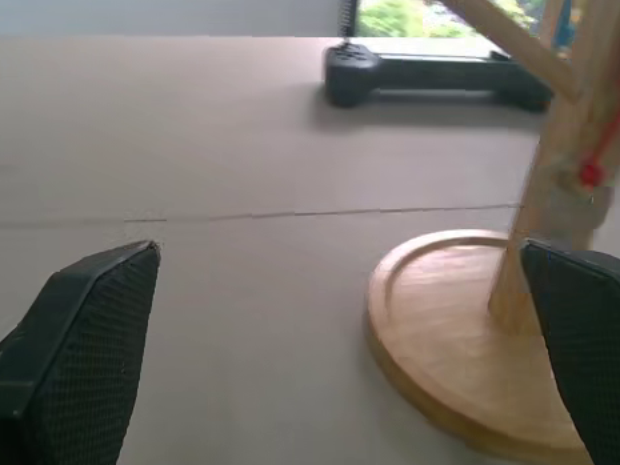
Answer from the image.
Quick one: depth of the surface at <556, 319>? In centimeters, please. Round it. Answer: about 9 centimeters
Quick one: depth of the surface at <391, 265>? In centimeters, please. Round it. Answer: about 25 centimeters
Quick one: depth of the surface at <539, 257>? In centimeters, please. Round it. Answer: about 10 centimeters
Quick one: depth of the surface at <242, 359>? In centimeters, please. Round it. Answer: about 20 centimeters
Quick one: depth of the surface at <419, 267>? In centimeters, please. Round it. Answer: about 25 centimeters
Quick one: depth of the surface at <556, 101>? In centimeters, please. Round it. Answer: about 17 centimeters
